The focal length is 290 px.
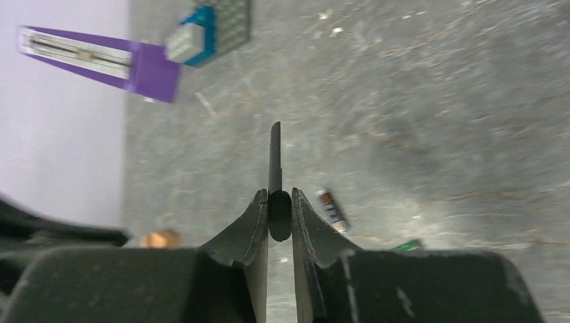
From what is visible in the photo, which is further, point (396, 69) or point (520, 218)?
point (396, 69)

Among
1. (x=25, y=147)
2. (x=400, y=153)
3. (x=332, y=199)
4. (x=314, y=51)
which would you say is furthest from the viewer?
(x=25, y=147)

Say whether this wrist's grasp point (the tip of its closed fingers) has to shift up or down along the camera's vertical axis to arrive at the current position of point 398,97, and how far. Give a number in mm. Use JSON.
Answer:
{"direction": "up", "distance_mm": 68}

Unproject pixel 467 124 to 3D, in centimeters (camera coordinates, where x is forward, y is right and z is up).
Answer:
(19.3, 12.3, 2.5)

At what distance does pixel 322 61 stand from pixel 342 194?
128 mm

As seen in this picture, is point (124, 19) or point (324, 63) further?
point (124, 19)

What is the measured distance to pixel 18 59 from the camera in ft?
1.92

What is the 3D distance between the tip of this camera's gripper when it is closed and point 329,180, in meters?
0.13

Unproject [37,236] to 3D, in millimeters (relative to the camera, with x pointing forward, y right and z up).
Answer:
(239, -204, -62)

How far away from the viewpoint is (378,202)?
0.24 meters

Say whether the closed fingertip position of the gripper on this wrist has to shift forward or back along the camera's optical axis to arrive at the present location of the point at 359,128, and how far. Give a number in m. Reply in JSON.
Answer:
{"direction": "forward", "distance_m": 0.101}

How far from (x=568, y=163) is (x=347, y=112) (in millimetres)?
149

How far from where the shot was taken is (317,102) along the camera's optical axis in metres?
0.28

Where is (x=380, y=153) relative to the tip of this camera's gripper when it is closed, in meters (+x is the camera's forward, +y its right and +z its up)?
(0.087, 0.080, 0.024)

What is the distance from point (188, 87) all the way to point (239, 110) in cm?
14.9

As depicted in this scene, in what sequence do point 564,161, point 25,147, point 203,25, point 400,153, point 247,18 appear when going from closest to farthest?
point 564,161
point 400,153
point 247,18
point 203,25
point 25,147

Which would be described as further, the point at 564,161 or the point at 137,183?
the point at 137,183

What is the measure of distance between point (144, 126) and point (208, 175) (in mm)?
270

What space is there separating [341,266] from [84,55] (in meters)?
0.52

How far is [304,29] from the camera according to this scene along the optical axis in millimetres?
298

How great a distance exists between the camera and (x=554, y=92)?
164 millimetres

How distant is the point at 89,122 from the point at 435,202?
0.74 meters

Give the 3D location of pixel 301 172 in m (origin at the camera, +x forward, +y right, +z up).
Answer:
(0.294, 0.018, -0.011)

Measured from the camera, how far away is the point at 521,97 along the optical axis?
0.570ft

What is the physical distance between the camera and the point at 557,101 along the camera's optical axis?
0.534ft

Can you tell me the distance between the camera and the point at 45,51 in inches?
15.61

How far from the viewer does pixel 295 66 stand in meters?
0.30
